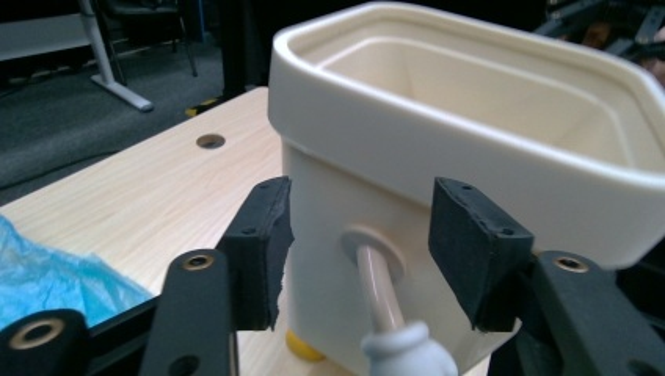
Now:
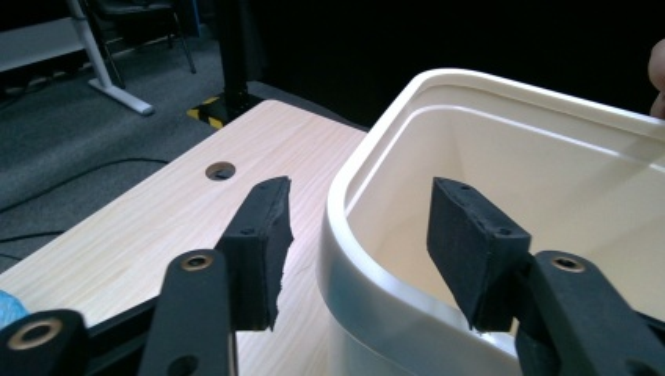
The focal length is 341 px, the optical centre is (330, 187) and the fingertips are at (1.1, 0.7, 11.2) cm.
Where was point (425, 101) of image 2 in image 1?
[375, 32]
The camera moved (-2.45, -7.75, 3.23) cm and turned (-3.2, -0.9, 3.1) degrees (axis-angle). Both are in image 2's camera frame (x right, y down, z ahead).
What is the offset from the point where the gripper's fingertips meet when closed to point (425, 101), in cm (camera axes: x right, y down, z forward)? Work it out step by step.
Match in image 1: (375, 32)
Lens distortion: small
Without the rotation = (375, 32) rotated by (3.2, 0.9, -3.1) degrees = (373, 6)
Parallax in y = 6 - 101 = -95 px
Pixels from centre = 6 - 187 = -181 px
Depth = (focal length × move down - pixels from centre × move ahead) / parallax = (341 × (-7.75) - (-181) × 3.23) / (-95) = (-2642.75 - (-584.63)) / (-95) = -2058.12 / (-95) = 21.7 cm
Right of the camera = (x - centre x) × depth / focal length = (425 - 330) × 21.7 / 341 = 6.0 cm
Down from the camera = (y - centre y) × depth / focal length = (101 - 187) × 21.7 / 341 = -5.5 cm
Offset = (right, down, depth) - fingertips = (6.0, -5.5, 21.7) - (1.1, 0.7, 11.2) = (4.9, -6.2, 10.5) cm
Would the fingertips close on that exact spot? no
